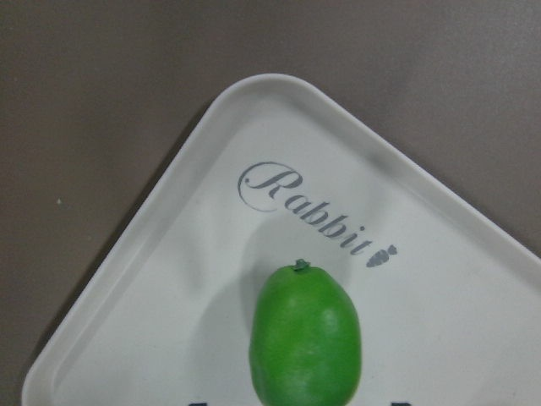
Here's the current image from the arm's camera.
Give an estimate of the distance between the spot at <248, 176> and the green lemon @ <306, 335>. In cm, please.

Roughly 8.3 centimetres.

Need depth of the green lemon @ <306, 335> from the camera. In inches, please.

Maybe 5.8 inches.

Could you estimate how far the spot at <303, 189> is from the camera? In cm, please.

Looks like 19.9 centimetres.

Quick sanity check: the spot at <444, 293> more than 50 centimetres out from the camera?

No.

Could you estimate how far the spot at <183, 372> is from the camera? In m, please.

Roughly 0.207 metres.

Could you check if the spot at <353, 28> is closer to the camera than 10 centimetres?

No.

